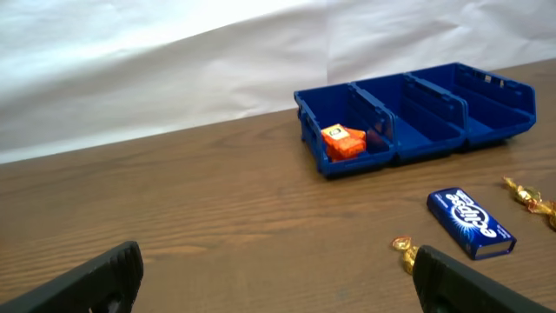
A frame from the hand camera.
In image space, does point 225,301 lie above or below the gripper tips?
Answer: Point 225,301 appears below the gripper tips in the frame.
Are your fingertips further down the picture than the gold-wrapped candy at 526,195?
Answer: Yes.
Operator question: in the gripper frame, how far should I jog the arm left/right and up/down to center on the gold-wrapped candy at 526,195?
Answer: You'd move 10.7 inches right and 4.1 inches down.
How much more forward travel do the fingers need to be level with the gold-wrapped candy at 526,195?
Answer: Close to 8.2 inches.
